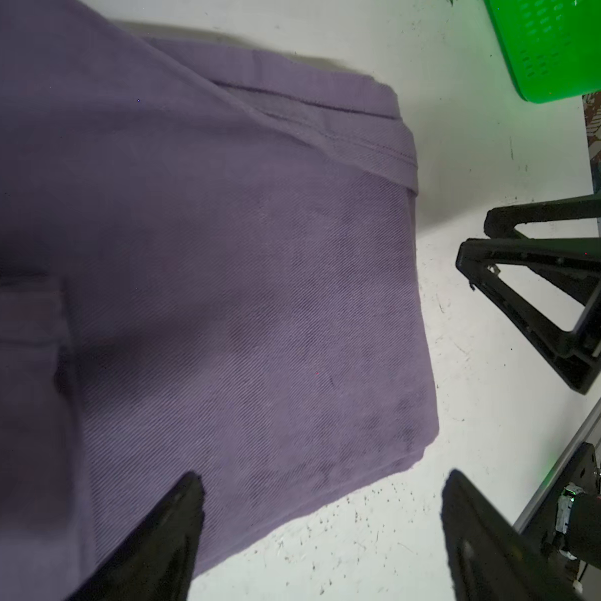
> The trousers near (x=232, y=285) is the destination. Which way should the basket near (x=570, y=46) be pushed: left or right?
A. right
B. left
B. left
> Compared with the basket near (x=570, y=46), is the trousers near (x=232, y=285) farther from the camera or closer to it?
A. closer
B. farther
A. closer
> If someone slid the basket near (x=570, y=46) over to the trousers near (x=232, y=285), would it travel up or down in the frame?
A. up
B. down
B. down
